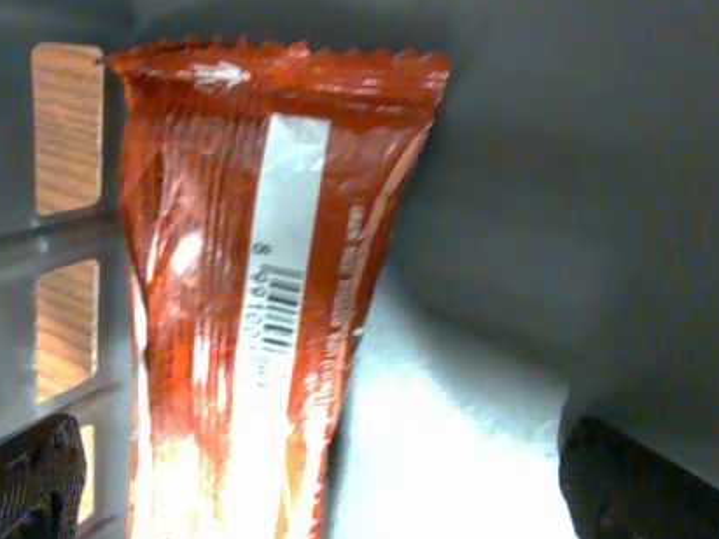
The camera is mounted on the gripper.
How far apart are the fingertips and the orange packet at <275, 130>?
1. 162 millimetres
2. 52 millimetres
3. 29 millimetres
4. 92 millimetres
2.

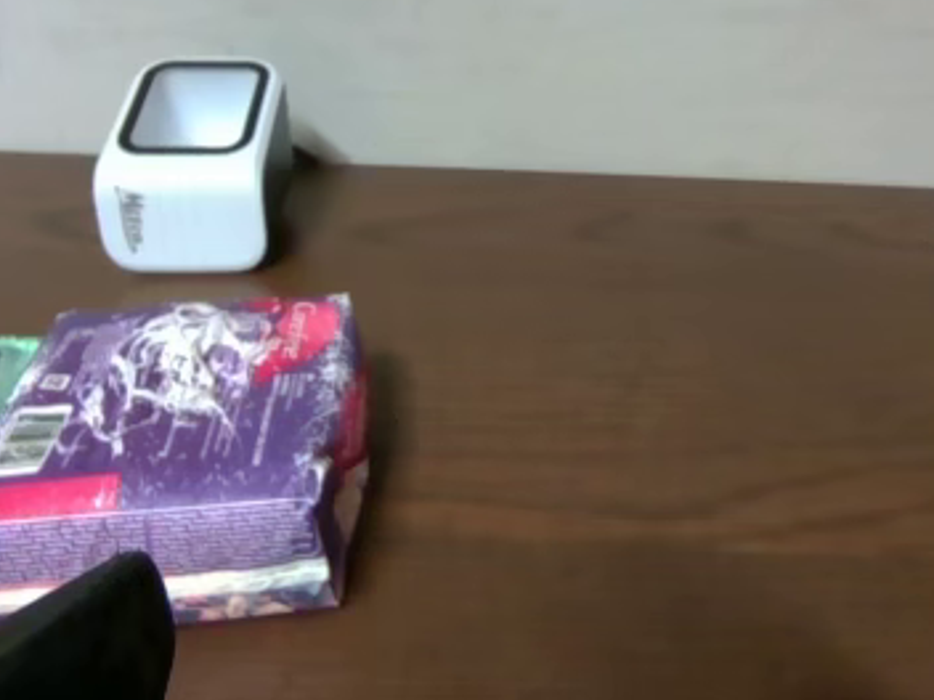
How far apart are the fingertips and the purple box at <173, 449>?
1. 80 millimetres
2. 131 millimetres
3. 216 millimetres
3.

